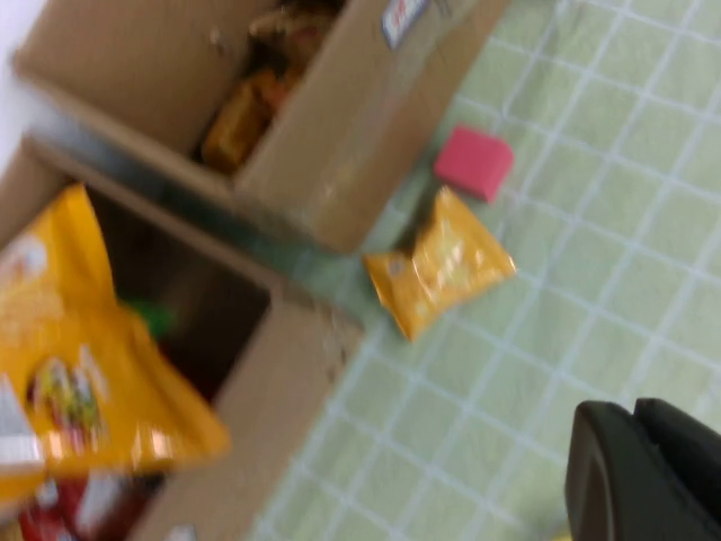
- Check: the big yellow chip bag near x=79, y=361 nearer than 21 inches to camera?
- yes
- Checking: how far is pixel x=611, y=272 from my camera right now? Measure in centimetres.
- The camera is separated from pixel x=611, y=272 by 44.9 centimetres.
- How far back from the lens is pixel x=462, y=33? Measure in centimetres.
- Looking through the camera, pixel x=462, y=33 is about 45.0 centimetres away.
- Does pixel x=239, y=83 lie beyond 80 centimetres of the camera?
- no
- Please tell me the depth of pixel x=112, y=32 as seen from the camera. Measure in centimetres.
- The depth of pixel x=112, y=32 is 42.5 centimetres.
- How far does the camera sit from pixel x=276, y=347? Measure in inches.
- Looking through the camera, pixel x=276, y=347 is about 14.6 inches away.
